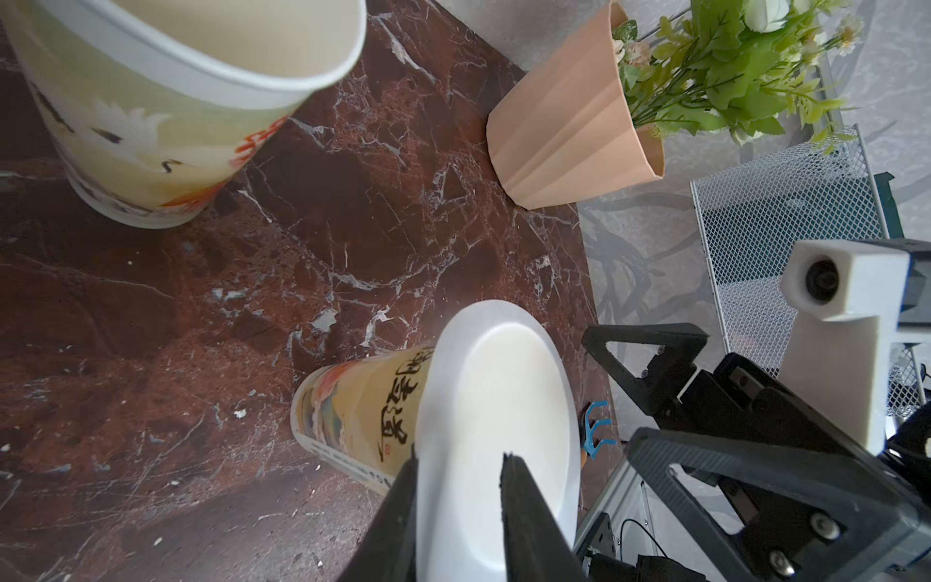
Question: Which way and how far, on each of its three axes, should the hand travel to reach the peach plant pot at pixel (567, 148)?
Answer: 0.122 metres right / 0.053 metres up / 0.348 metres forward.

